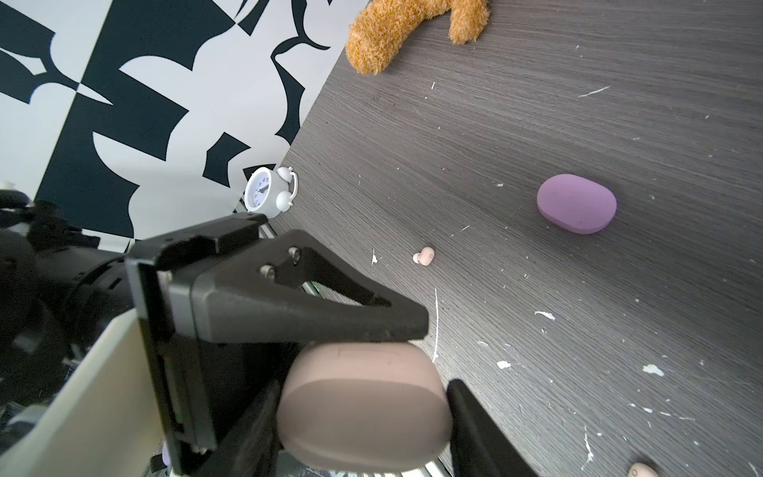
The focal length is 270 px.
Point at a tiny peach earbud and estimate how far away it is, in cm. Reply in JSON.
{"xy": [425, 255], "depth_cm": 32.2}
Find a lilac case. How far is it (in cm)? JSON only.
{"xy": [576, 202], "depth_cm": 23.6}
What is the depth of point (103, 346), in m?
0.081
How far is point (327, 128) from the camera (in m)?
0.503
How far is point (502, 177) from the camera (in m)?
0.301
